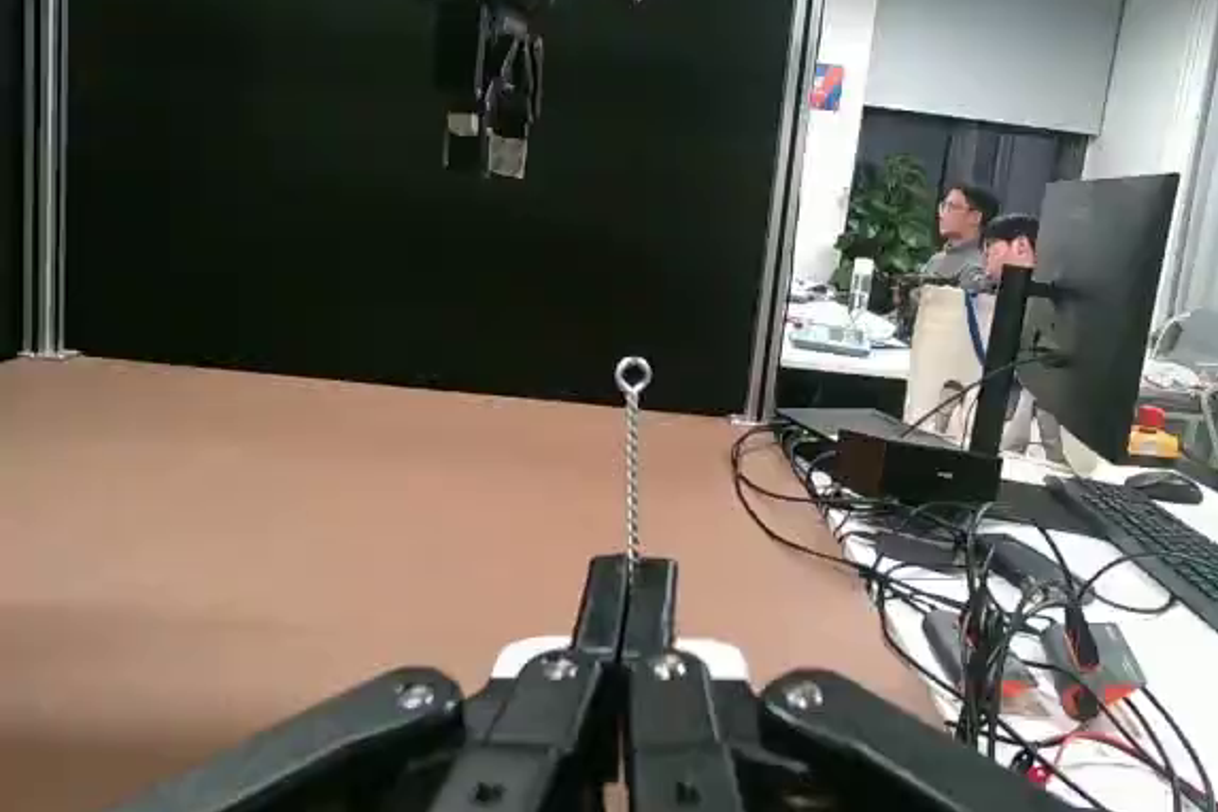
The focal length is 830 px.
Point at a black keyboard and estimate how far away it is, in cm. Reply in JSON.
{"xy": [1206, 577], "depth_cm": 89.8}
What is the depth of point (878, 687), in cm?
65.1
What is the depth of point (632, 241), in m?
1.333
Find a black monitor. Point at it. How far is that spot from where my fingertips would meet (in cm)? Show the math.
Where the fingertips would meet: pixel (637, 598), depth ≈ 15.6 cm
Black monitor: pixel (1102, 230), depth ≈ 102.4 cm
Forward = object depth − fingertip depth = 102.4 − 15.6 = 86.8 cm
Right of the fingertips ≈ 53.2 cm
Down from the fingertips ≈ -15.3 cm
Straight-line distance = √(forward² + right² + down²) = √(86.8² + 53.2² + (-15.3)²) = 102.9 cm
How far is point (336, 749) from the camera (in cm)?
9.2
